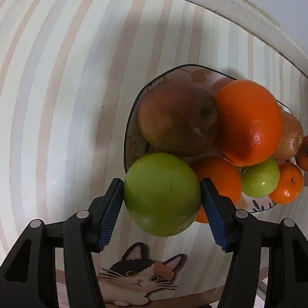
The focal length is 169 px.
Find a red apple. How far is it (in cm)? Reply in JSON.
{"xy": [176, 117], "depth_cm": 10.9}
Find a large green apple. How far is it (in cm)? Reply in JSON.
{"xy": [161, 194], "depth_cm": 8.8}
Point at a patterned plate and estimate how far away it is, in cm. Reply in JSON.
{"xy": [187, 72], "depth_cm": 15.6}
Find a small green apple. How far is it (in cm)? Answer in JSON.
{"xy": [259, 177], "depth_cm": 14.7}
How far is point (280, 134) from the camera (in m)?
0.131
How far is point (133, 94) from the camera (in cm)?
16.7
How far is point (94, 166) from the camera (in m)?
0.160
